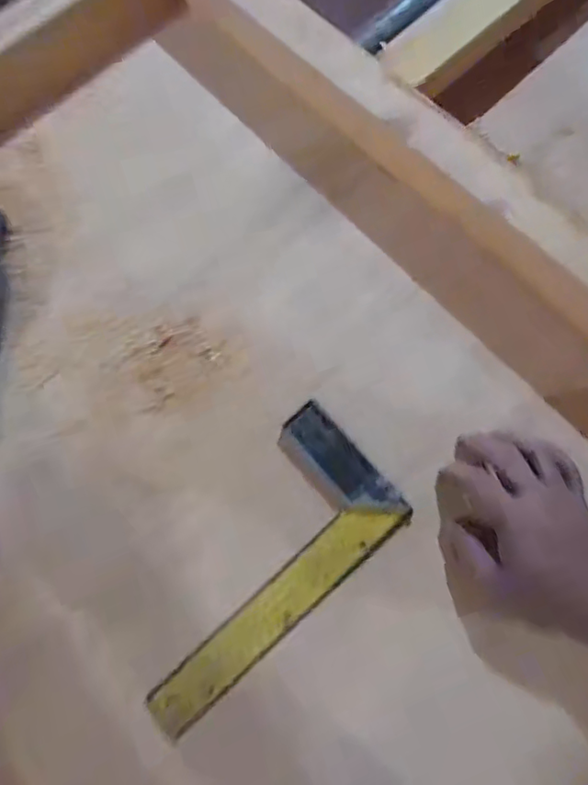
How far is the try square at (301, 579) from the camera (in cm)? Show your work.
Edges: (146, 708), (387, 479)
Physical size ≈ 27.4 cm
Size in pixels = sqrt((387 - 146)^2 + (708 - 479)^2) = 332 px
Focal length ≈ 580 px
Depth = focal length * physical size / size in pixels = 580 * 27.4 / 332 = 47.9 cm
